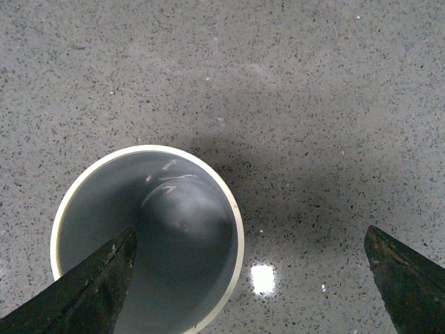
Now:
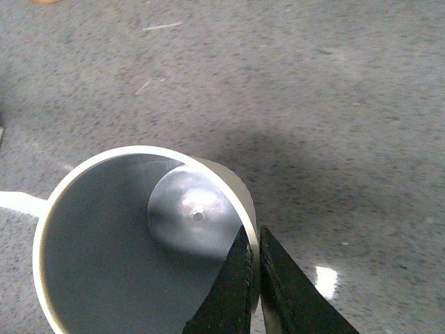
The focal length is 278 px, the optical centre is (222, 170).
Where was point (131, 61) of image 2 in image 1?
out of view
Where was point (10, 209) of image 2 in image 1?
out of view
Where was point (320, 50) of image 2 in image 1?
[70, 46]
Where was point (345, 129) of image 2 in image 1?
[99, 118]
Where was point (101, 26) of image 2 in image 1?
out of view
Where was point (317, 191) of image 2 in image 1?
hidden
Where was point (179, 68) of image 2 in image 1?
out of view
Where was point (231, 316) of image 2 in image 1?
on the gripper
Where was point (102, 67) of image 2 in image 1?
out of view
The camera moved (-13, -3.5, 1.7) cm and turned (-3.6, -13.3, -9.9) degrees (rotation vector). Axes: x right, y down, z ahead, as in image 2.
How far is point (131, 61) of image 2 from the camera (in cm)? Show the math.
In image 1: out of view, so can't triangulate
Depth by eye ≈ 26.2 cm
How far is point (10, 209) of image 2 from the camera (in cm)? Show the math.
In image 1: out of view, so can't triangulate
Depth by eye ≈ 27.6 cm
